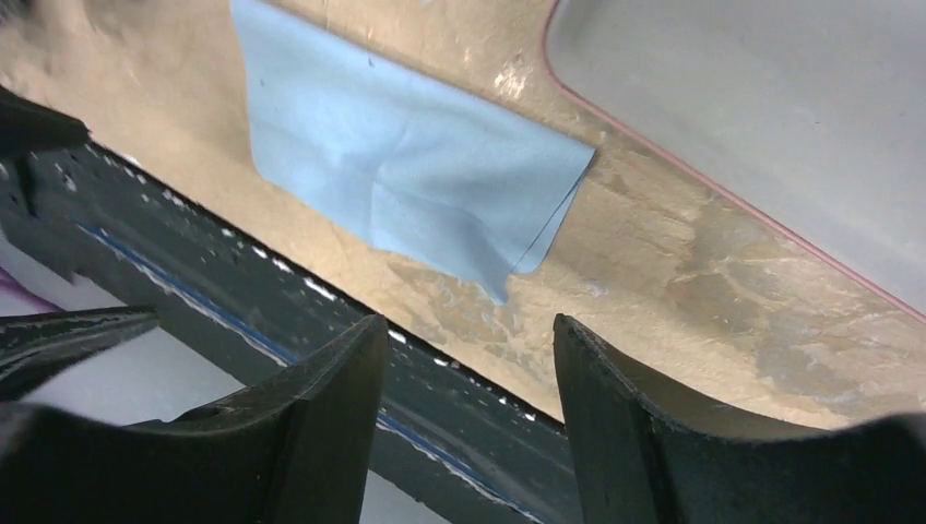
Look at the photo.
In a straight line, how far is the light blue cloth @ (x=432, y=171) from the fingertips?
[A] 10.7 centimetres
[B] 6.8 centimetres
B
